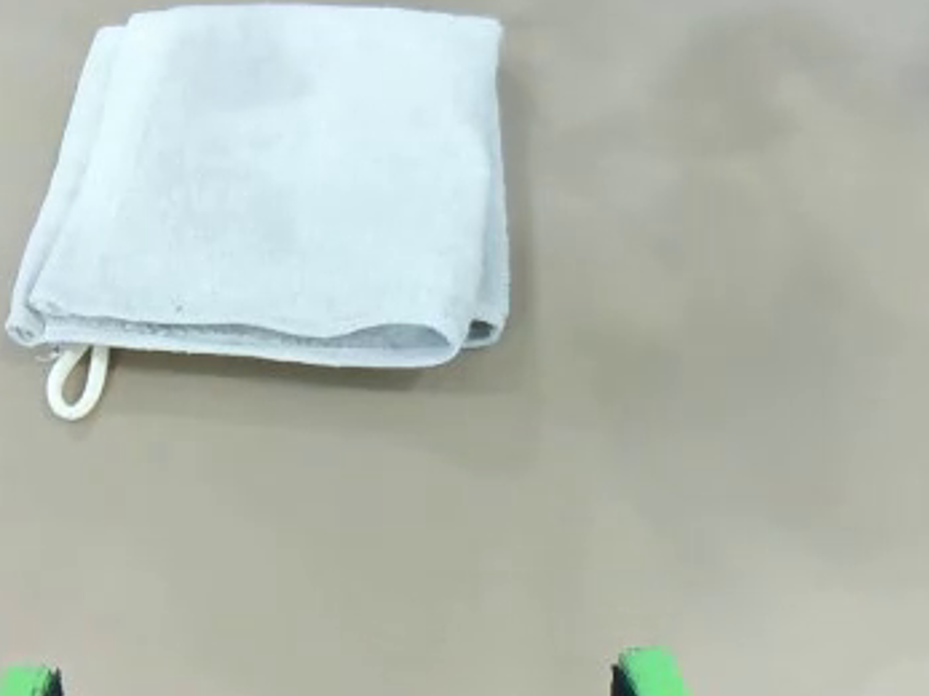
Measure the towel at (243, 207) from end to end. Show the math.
Physical span ~ 18.9 cm
Edge pixels: (40, 215), (505, 199)
Apparent span = sqrt((505 - 40)**2 + (215 - 199)**2) = 465 px
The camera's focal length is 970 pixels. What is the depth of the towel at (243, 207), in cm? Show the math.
Depth = focal length * physical span / apparent span = 970 * 18.9 / 465 = 39.4 cm
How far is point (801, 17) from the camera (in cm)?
45.1
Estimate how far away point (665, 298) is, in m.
0.366
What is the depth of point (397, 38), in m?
0.408
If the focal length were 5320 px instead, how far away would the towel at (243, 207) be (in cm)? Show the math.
Depth = focal length * physical span / apparent span = 5320 * 18.9 / 465 = 216.2 cm
